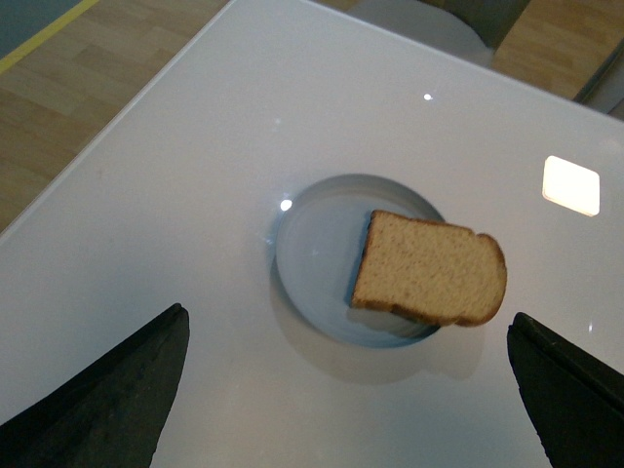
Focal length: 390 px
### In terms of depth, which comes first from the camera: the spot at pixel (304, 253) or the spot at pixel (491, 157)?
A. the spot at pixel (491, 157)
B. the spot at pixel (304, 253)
B

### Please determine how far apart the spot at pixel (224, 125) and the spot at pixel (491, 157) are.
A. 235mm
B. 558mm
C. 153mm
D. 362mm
D

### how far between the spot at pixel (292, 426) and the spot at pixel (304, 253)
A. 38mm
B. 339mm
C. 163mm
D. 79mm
C

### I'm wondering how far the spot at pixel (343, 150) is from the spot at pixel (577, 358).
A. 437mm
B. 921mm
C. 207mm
A

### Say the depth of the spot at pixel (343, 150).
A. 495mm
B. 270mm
A

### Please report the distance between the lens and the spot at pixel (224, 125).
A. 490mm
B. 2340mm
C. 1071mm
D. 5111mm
A

